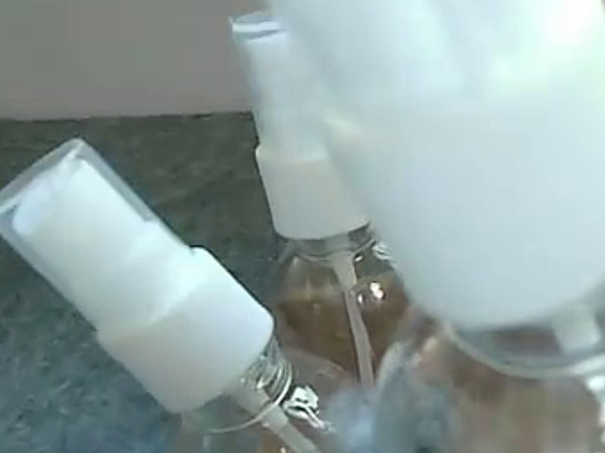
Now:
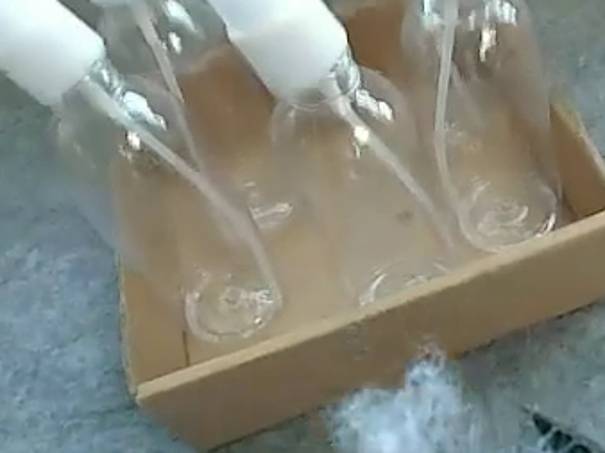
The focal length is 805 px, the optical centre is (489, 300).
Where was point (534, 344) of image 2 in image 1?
out of view
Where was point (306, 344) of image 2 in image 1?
out of view
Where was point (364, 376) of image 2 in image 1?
out of view
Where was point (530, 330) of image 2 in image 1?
out of view
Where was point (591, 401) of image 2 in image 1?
out of view
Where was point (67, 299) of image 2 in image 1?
out of view
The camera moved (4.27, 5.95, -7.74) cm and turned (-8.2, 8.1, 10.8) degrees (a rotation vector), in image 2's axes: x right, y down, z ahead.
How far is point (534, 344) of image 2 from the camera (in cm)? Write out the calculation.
In image 1: out of view, so can't triangulate
Depth by eye ≈ 26.8 cm
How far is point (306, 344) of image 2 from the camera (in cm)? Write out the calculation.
In image 1: out of view, so can't triangulate
Depth by eye ≈ 23.7 cm
